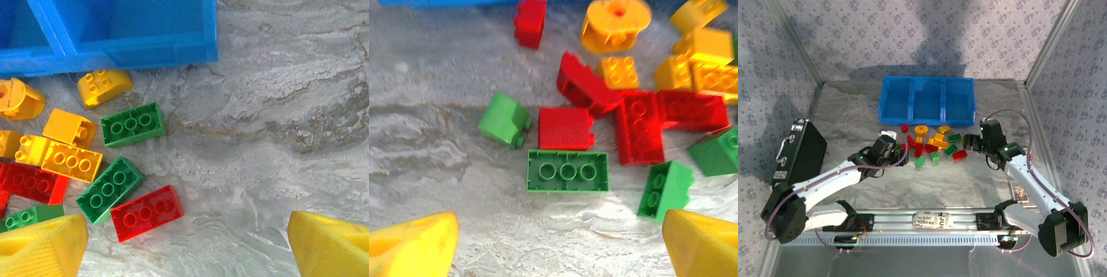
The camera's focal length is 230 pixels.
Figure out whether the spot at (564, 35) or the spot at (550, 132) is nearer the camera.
The spot at (550, 132)
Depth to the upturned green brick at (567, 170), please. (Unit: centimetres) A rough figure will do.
18cm
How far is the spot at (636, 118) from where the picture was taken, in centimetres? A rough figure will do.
20cm
